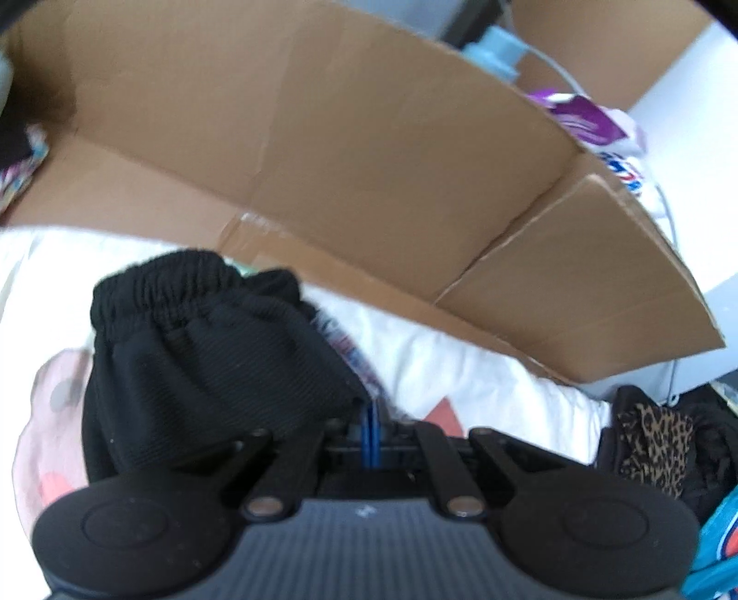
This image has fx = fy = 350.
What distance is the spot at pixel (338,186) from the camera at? Approx. 28.5 cm.
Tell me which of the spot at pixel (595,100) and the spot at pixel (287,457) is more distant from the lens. The spot at pixel (595,100).
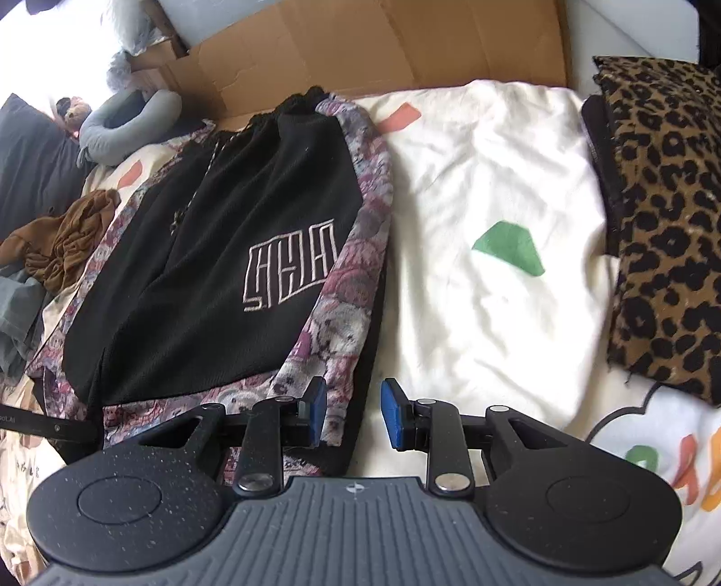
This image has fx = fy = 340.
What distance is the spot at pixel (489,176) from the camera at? Approx. 26.0 cm.
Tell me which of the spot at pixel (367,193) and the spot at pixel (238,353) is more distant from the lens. The spot at pixel (367,193).
